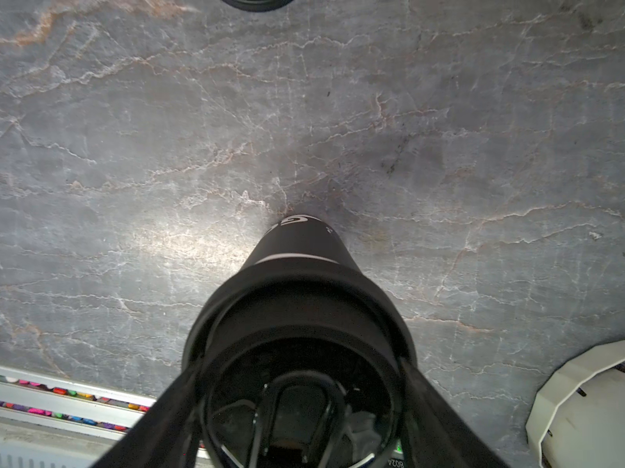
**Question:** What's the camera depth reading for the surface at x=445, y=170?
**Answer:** It's 19.6 cm away.

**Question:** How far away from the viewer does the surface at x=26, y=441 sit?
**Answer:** Close to 25.0 cm.

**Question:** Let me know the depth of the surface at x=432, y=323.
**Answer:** The surface at x=432, y=323 sits about 23.2 cm away.

